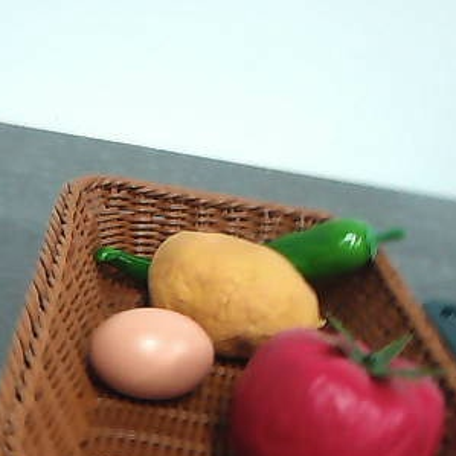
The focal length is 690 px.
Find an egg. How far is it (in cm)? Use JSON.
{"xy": [150, 353], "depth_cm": 31.2}
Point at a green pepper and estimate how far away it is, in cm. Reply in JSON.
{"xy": [328, 246], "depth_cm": 39.8}
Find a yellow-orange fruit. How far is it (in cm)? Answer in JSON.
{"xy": [232, 290], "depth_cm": 34.5}
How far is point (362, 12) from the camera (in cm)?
65.9
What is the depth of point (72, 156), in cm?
65.9
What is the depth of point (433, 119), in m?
0.72
